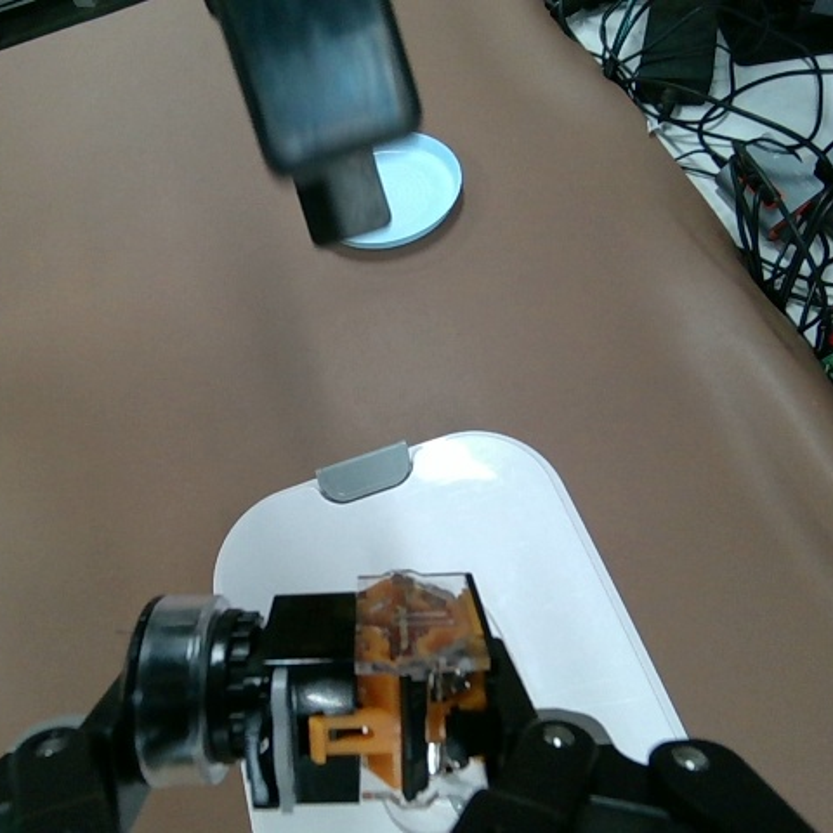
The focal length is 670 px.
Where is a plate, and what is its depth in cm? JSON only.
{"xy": [419, 165], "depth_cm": 80.9}
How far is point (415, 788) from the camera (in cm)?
11.7
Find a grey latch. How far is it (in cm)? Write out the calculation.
Position in the image: (365, 476)
Edge pixels: (321, 489), (410, 460)
Apparent span = sqrt((410 - 321)^2 + (489 - 460)^2) = 94 px
Physical span ≈ 6.3 cm
Depth = focal length * physical span / apparent span = 670 * 6.3 / 94 = 44.9 cm
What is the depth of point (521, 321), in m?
0.684
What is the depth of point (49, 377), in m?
0.748
